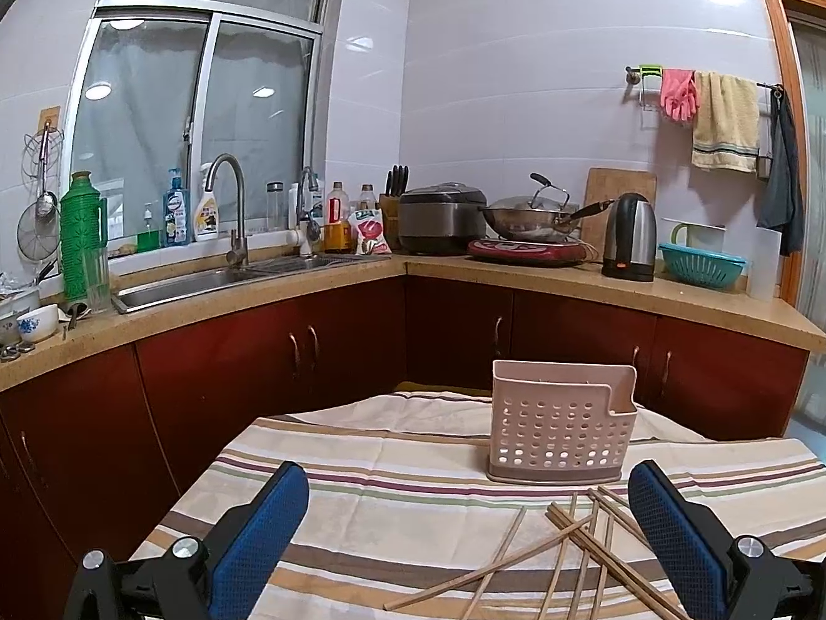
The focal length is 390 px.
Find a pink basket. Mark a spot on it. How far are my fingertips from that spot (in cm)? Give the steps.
Where the fingertips would meet: pixel (468, 458), depth ≈ 13.1 cm
Pink basket: pixel (563, 421), depth ≈ 44.4 cm
Ahead = object depth − fingertip depth = 44.4 − 13.1 = 31.3 cm
Right of the fingertips ≈ 11.1 cm
Down from the fingertips ≈ 4.0 cm
Distance = √(ahead² + right² + down²) = √(31.3² + 11.1² + 4.0²) = 33.4 cm
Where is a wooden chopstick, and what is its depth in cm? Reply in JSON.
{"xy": [522, 511], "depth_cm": 42.6}
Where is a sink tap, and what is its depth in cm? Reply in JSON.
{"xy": [237, 257], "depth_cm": 103.3}
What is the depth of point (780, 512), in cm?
37.4
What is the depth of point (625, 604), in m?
0.296
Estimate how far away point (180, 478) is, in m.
0.623
